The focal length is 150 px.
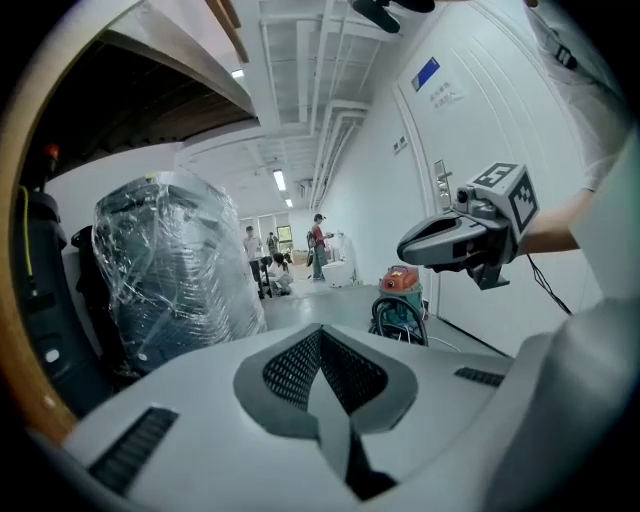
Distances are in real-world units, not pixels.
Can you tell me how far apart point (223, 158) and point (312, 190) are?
250.3cm

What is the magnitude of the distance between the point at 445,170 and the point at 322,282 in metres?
3.237

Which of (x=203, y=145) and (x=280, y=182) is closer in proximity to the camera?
(x=203, y=145)

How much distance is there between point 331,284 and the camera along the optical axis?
120.63 inches

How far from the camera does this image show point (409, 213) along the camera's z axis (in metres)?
1.239

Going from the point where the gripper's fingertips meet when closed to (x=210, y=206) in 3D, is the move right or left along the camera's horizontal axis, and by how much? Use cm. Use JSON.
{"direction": "left", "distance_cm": 43.4}

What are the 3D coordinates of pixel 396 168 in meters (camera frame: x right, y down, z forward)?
(0.745, -0.815, 1.271)

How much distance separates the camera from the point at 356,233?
276.3 cm

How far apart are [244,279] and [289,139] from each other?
7.419 ft

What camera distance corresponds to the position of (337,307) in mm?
1592

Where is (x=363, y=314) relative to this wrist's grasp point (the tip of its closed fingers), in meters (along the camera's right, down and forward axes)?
(0.409, 0.552, 1.249)

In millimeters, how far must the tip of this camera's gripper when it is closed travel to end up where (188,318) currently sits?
559

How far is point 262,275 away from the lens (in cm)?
244.6

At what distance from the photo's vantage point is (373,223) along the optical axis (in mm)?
2017

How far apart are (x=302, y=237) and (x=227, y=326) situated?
4300 millimetres

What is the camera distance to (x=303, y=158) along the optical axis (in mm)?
3131

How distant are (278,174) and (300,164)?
28.74 inches

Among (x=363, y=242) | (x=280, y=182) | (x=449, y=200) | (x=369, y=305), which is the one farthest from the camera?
(x=280, y=182)

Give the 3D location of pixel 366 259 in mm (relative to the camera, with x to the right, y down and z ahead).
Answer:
(777, 130, 2461)

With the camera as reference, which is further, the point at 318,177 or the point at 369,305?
the point at 318,177

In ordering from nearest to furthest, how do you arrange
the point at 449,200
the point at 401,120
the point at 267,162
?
the point at 449,200
the point at 401,120
the point at 267,162

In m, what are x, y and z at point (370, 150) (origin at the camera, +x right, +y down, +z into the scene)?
(0.640, -1.291, 1.656)

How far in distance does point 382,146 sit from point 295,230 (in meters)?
3.654

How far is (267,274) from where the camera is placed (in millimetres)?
2472

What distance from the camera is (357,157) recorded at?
81.12 inches

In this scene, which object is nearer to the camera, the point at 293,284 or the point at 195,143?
the point at 195,143

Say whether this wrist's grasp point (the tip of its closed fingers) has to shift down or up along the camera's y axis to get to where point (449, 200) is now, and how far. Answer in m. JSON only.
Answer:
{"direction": "up", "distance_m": 0.387}
